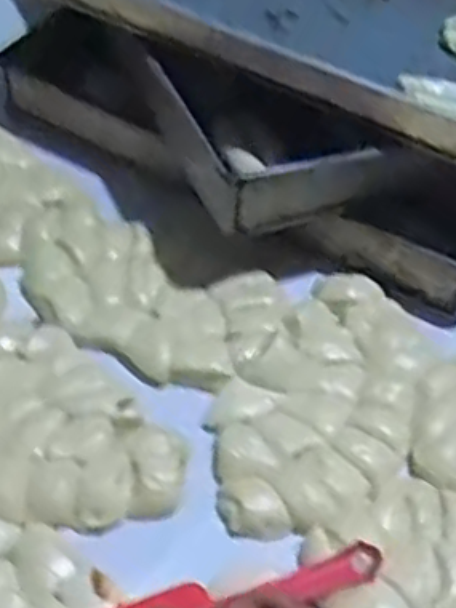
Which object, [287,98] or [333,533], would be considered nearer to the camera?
[333,533]

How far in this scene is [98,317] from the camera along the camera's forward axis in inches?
26.65

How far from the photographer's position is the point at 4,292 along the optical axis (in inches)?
27.23

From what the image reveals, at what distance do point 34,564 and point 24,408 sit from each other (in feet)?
0.386

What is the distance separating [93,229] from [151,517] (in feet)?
0.860

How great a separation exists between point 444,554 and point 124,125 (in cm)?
43.2

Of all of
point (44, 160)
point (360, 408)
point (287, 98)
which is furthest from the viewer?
point (44, 160)

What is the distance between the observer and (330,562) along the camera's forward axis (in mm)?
529

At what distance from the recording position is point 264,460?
0.592 metres

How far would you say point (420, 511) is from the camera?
568 millimetres

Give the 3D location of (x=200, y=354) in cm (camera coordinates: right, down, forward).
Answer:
(-1.9, 3.6, 64.7)

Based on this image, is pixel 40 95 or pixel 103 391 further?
pixel 40 95

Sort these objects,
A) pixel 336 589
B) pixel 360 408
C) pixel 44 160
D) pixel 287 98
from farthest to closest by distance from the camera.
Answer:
1. pixel 44 160
2. pixel 287 98
3. pixel 360 408
4. pixel 336 589

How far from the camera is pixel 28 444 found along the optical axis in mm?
594

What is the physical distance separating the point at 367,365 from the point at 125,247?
21.3cm

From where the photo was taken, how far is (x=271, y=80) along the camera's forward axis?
0.681 metres

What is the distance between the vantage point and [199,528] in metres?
0.564

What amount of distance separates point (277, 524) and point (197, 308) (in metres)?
0.189

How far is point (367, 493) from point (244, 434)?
91mm

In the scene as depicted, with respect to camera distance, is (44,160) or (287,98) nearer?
(287,98)

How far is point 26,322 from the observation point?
26.54 inches

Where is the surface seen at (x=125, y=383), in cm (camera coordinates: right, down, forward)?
(-7.1, 5.5, 63.3)

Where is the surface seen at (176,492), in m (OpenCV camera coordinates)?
(-0.032, 0.119, 0.571)
